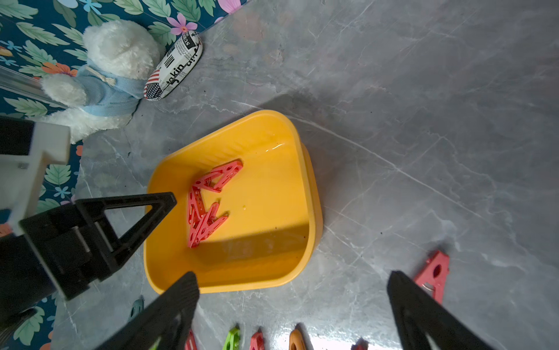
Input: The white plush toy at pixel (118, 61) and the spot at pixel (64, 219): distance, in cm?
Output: 33.6
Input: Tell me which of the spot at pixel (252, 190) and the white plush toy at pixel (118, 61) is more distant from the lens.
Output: white plush toy at pixel (118, 61)
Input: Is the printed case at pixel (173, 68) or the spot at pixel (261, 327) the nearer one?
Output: spot at pixel (261, 327)
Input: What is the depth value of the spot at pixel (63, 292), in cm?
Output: 14.7
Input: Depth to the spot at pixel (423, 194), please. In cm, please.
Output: 19.3
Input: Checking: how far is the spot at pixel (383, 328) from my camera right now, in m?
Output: 0.188
